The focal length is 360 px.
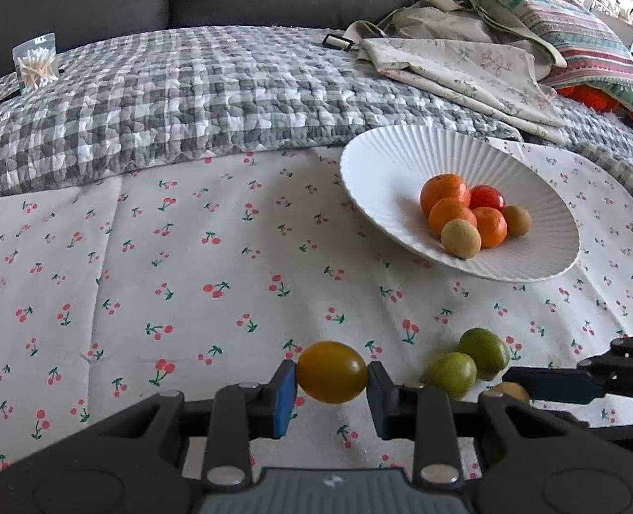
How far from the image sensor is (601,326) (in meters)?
0.229

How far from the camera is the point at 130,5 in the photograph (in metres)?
0.583

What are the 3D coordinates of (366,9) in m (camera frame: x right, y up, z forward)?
(0.107, 0.574, 0.689)

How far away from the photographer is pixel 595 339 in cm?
21.9

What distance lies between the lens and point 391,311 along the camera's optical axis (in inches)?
9.00

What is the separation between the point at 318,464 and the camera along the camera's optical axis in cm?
15.9

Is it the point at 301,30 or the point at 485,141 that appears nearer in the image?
the point at 485,141

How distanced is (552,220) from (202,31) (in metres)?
0.689

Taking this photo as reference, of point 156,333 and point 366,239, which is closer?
point 156,333

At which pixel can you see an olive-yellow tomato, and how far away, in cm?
(331, 371), 13.6 cm

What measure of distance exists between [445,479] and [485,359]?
0.156 meters

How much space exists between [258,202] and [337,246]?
80 mm

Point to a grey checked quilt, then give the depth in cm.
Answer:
(166,98), 32.5 cm

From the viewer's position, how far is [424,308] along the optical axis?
235mm

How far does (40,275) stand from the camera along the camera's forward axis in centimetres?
22.5

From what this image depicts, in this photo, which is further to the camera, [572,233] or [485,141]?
[485,141]

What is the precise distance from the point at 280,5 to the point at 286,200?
62.8 centimetres

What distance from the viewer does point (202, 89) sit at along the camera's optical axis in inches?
13.26

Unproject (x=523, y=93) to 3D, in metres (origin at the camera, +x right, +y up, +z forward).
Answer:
(0.327, 0.271, 0.474)
